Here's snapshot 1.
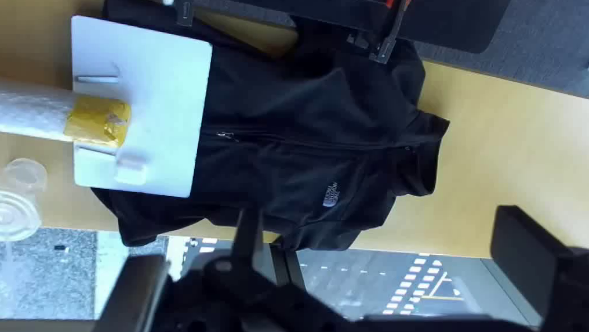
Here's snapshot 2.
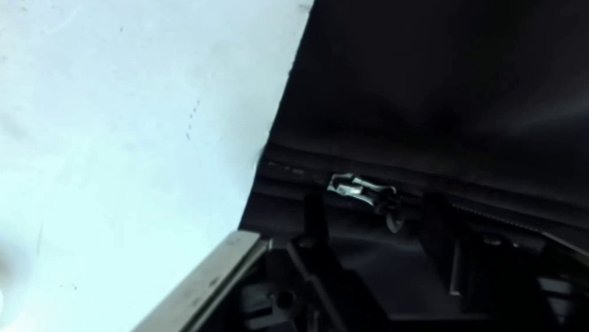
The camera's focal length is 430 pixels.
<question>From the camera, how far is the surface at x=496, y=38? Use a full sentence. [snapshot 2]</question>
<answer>The surface at x=496, y=38 is at a depth of 0.144 m.</answer>
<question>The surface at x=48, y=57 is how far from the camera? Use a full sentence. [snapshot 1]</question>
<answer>The surface at x=48, y=57 has a depth from the camera of 0.654 m.</answer>
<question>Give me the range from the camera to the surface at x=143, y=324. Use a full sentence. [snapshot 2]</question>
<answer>The surface at x=143, y=324 lies at roughly 0.090 m from the camera.</answer>
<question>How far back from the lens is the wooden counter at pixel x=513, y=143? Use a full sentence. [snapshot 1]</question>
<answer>The wooden counter at pixel x=513, y=143 has a depth from the camera of 0.871 m.</answer>
